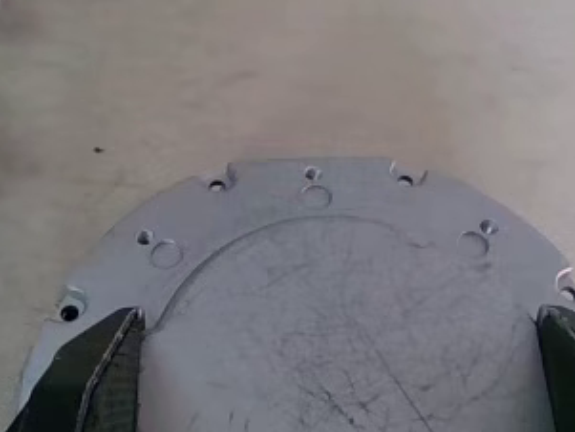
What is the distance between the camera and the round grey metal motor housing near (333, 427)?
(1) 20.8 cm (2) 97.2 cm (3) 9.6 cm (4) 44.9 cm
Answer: 3
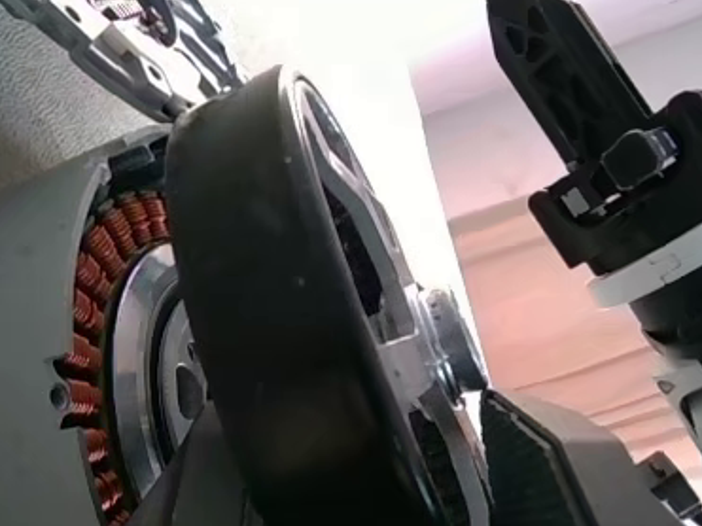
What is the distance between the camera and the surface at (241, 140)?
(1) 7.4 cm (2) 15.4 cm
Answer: 1
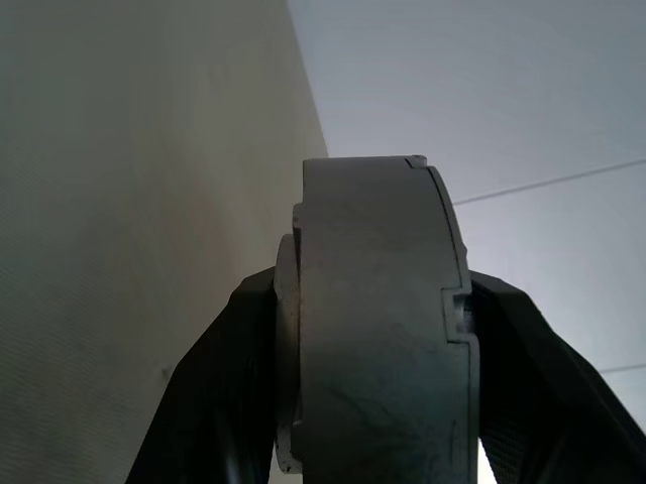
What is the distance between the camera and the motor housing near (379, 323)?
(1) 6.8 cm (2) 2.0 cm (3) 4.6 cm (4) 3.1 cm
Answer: 1
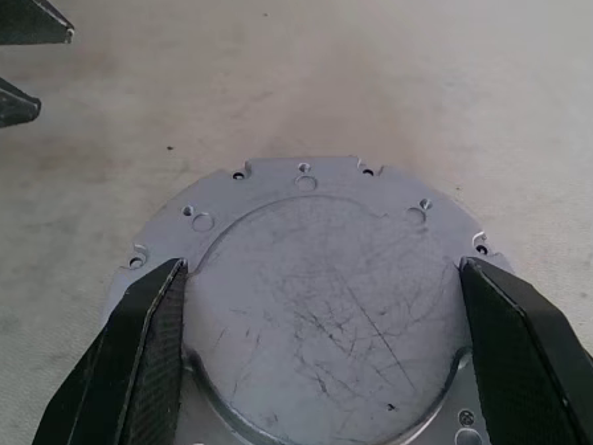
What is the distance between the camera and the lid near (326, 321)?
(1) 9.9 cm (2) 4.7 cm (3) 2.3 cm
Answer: 1
